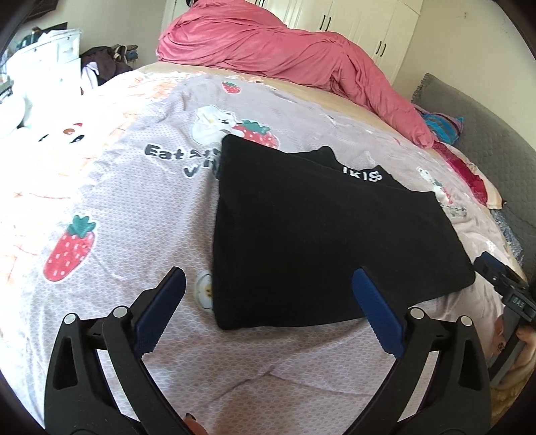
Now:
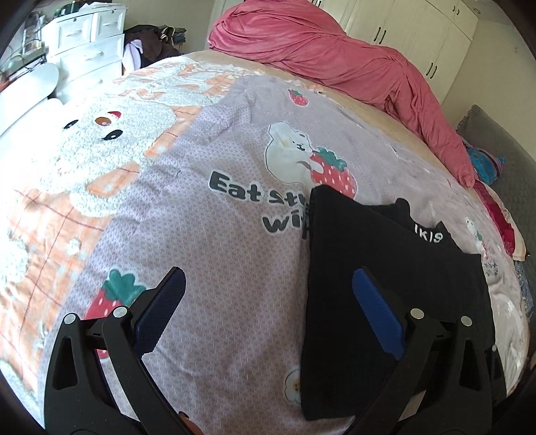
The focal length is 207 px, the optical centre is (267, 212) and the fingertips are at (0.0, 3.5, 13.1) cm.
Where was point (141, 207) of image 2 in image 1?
[97, 176]
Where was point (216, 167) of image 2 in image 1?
[150, 142]
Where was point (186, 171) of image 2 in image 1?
[129, 148]
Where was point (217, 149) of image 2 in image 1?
[152, 131]
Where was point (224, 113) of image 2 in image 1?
[161, 108]
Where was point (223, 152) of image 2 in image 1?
[157, 132]
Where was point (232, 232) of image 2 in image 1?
[159, 179]
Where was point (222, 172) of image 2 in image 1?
[154, 144]
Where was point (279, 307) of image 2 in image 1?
[189, 223]
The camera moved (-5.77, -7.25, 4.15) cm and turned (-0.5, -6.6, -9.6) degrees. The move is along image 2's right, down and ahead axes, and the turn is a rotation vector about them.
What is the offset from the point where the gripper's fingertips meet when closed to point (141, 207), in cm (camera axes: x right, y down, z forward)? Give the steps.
Match in image 1: (97, 176)
Lens distortion: too large to triangulate
Depth by eye ≈ 16.3 cm
Right of the camera ≈ -11.5 cm
Down from the camera ≈ -0.5 cm
From the fingertips = (right, down, depth) - fingertips = (-11.5, -0.5, 16.3) - (0.0, 3.5, 13.1) = (-11.5, -4.0, 3.2) cm
Would the fingertips close on that exact spot? no
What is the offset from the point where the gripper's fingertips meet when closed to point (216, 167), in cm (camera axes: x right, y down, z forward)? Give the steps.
Match in image 1: (150, 142)
Lens distortion: too large to triangulate
Depth by eye ≈ 20.9 cm
Right of the camera ≈ -5.4 cm
Down from the camera ≈ -4.8 cm
From the fingertips = (right, down, depth) - fingertips = (-5.4, -4.8, 20.9) - (0.0, 3.5, 13.1) = (-5.4, -8.3, 7.8) cm
Would the fingertips close on that exact spot? no
